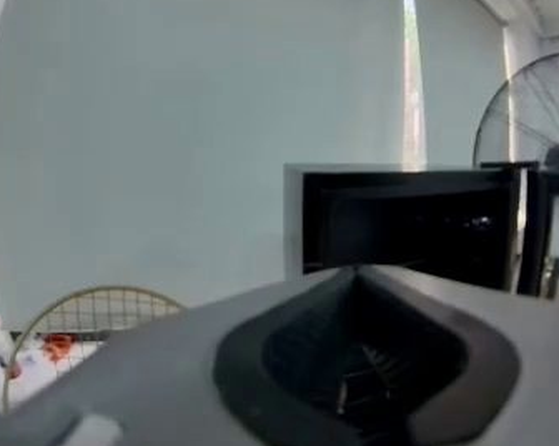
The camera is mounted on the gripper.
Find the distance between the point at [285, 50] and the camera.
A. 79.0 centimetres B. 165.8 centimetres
A.
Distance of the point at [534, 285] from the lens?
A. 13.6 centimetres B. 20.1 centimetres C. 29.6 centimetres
C.
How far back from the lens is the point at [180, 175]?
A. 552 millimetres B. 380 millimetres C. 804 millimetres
C.
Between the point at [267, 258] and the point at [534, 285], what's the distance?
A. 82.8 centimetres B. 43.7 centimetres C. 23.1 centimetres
A.
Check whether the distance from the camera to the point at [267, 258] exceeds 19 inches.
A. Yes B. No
A.
